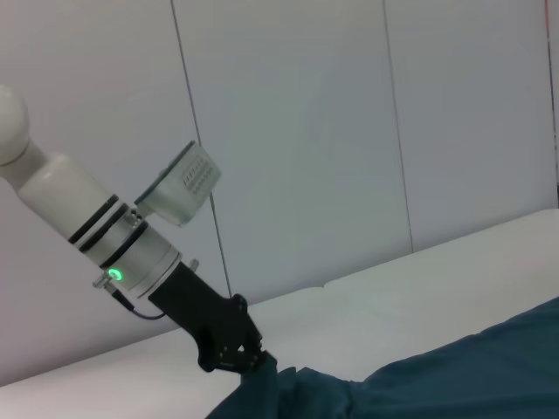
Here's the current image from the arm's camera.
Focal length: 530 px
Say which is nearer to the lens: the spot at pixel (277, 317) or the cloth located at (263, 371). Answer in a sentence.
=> For the spot at pixel (277, 317) versus the cloth located at (263, 371), closer to the camera is the cloth located at (263, 371).
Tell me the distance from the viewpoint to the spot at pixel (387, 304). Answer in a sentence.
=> The spot at pixel (387, 304) sits 823 mm from the camera.
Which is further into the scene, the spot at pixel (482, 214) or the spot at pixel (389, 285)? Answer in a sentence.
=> In terms of distance to the camera, between the spot at pixel (482, 214) and the spot at pixel (389, 285) the larger belongs to the spot at pixel (482, 214).
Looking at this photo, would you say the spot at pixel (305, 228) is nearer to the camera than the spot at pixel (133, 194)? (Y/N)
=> N
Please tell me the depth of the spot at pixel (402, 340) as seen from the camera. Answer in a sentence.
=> In this image, the depth of the spot at pixel (402, 340) is roughly 697 mm.
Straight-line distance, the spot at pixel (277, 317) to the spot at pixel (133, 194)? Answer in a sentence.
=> Measured point to point, the spot at pixel (277, 317) and the spot at pixel (133, 194) are 299 mm apart.
